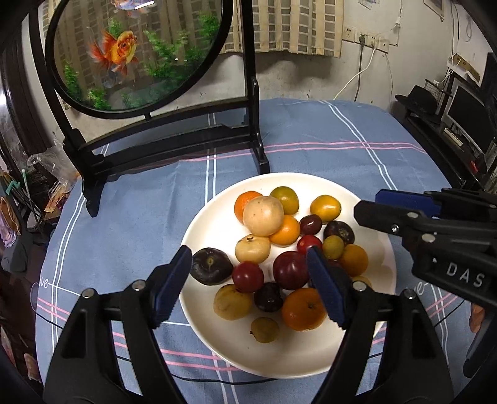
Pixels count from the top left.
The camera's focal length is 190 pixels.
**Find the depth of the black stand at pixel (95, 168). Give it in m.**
0.294 m

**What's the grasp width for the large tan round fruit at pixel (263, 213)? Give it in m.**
0.043 m

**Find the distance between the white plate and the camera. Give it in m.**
0.139 m

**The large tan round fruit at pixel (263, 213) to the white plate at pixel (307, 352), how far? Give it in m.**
0.159 m

